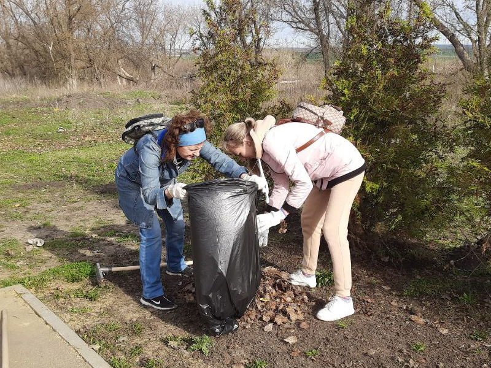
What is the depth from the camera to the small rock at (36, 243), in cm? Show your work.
Opposite edges: (26, 241), (44, 243)
Physical span across the line of sight ≈ 19.5 cm
Span in pixels = √((44 − 26)² + (243 − 241)²) = 18 px
Focal length ≈ 450 px
Depth = focal length × physical span / span in pixels = 450 × 19.5 / 18 = 487.5 cm
